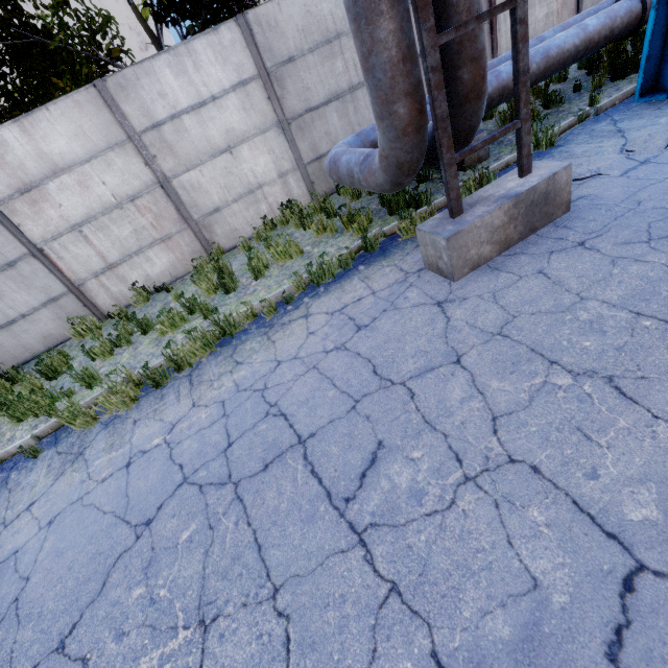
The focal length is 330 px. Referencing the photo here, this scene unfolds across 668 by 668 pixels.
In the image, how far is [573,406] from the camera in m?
2.33

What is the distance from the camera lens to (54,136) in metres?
6.13

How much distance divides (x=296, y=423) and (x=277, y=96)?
715cm

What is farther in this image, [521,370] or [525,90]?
[525,90]

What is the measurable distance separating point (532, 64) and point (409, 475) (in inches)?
290

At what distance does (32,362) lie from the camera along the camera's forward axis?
24.6 feet

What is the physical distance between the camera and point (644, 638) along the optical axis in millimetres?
1473

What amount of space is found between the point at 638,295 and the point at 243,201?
24.3ft

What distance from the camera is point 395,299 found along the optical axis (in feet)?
13.5

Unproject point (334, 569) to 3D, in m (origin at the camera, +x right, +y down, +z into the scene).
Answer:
(0.00, 1.50, 2.13)

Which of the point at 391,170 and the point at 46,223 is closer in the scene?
the point at 391,170

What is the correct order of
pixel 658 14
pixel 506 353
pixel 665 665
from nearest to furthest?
1. pixel 665 665
2. pixel 506 353
3. pixel 658 14

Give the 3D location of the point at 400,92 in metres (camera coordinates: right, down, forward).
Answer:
(0.68, -2.49, 3.44)

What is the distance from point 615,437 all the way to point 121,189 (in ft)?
28.1

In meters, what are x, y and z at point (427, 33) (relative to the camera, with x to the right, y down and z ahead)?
(0.79, -2.54, 2.83)

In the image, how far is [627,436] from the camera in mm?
2072

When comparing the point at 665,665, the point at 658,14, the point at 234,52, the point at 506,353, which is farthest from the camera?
the point at 234,52

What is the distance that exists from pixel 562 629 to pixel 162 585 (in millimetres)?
2567

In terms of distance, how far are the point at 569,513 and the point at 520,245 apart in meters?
3.04

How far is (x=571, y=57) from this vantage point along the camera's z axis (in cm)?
612

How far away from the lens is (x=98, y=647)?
2318mm

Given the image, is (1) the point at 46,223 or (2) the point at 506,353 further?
(1) the point at 46,223

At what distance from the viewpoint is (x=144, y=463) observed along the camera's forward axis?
356 cm
